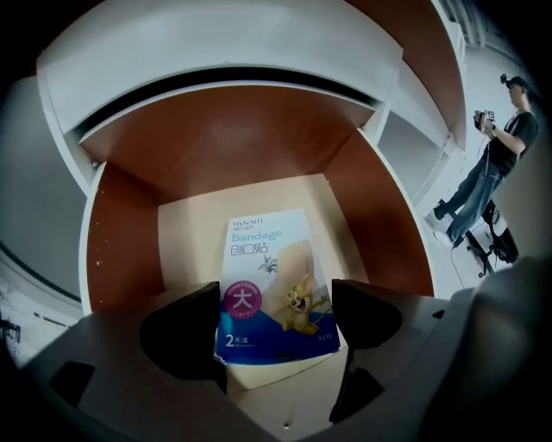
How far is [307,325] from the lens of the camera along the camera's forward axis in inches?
2.80

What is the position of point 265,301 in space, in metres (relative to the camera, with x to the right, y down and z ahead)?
(-0.008, 0.058, 0.082)

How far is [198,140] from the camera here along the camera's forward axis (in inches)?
3.88

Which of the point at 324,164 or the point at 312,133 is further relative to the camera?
the point at 324,164

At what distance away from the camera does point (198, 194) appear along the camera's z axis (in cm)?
16.8

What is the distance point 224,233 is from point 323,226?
138 mm

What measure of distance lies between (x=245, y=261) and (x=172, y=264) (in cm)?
10.8

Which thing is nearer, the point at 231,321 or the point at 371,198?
the point at 231,321

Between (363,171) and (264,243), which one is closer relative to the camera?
(264,243)

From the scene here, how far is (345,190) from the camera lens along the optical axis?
185 millimetres

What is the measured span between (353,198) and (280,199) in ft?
0.352

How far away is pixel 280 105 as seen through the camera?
0.300 ft

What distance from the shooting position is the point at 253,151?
0.136 metres

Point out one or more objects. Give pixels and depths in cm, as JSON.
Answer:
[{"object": "open drawer", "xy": [385, 224], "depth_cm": 13.3}, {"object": "bandage box", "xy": [269, 268], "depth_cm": 9.7}]

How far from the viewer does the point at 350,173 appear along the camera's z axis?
0.167 metres

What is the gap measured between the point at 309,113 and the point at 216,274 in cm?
19.9

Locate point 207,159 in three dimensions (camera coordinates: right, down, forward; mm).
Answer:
(-74, -64, 123)

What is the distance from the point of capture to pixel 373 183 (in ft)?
0.451
